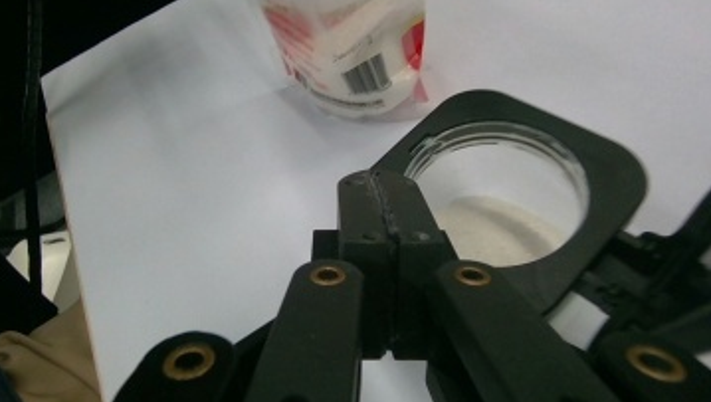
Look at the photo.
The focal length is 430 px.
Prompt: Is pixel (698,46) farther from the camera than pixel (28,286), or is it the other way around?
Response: pixel (28,286)

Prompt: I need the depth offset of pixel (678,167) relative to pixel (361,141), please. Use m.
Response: -0.059

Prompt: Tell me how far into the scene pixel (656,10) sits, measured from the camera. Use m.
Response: 0.271

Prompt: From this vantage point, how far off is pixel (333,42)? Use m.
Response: 0.215

